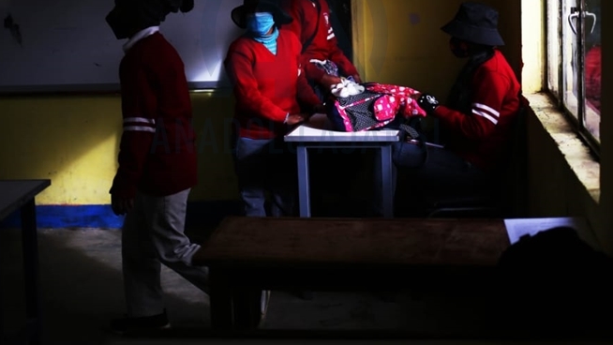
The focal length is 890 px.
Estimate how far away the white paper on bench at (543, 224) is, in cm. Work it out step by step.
Opposite edges: (505, 228), (593, 232)
Real size ≈ 28.7 cm
Apparent size = √((593 − 505)² + (232 − 228)²) = 88 px
Distance = focal length × real size / apparent size = 890 × 28.7 / 88 = 290.3 cm
